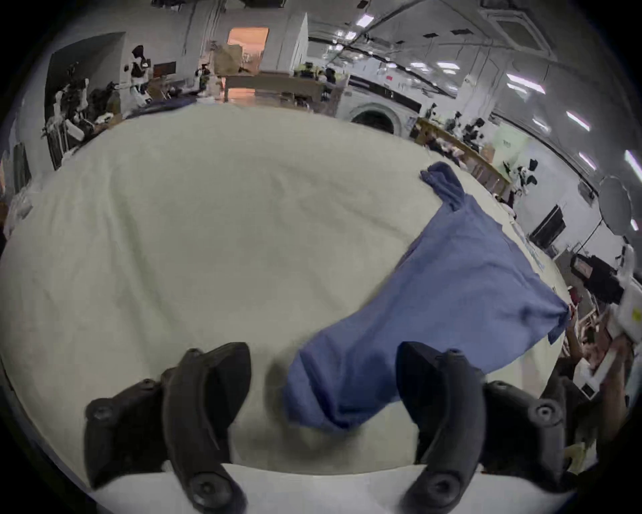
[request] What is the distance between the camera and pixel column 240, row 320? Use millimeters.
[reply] I'd estimate 112 mm.
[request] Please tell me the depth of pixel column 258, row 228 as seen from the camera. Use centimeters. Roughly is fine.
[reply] It's roughly 17 cm from the lens.
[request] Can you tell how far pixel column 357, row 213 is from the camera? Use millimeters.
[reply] Close to 224 mm.
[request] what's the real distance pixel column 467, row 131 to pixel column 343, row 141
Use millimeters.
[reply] Around 4511 mm.
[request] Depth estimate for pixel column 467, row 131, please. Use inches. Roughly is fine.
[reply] Estimated at 105 in.
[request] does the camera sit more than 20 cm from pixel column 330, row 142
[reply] Yes
